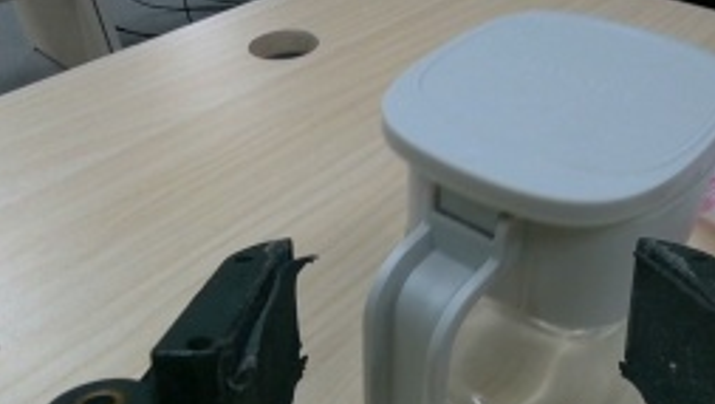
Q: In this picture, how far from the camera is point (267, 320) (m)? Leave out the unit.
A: 0.082
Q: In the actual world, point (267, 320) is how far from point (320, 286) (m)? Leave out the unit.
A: 0.183
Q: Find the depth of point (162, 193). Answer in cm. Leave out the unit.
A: 32.5
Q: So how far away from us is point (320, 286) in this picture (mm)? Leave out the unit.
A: 264
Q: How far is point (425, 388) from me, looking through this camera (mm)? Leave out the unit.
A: 136
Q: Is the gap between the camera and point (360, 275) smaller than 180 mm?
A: No.
